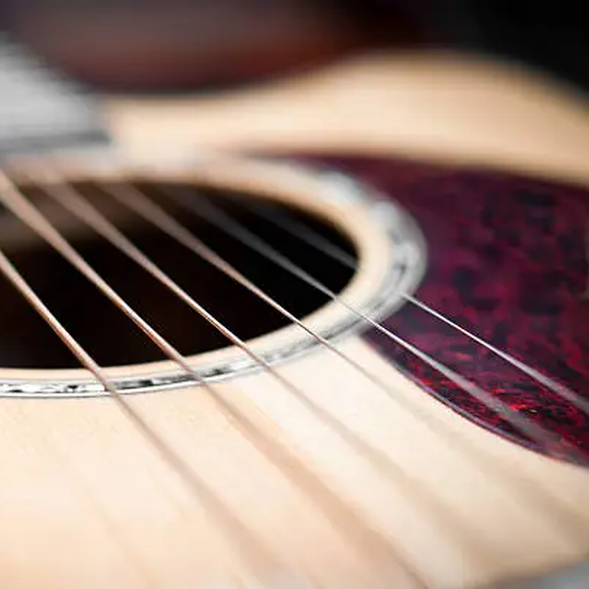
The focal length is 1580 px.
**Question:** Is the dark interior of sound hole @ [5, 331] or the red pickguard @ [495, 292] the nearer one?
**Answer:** red pickguard

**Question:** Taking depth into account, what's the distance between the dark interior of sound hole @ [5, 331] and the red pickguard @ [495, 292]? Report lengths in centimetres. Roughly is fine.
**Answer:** 10

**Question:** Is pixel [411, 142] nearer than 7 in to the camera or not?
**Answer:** No.

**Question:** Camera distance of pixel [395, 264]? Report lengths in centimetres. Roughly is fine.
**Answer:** 26

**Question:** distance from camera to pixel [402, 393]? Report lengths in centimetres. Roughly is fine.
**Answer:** 22

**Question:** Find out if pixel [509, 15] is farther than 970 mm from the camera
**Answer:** No.

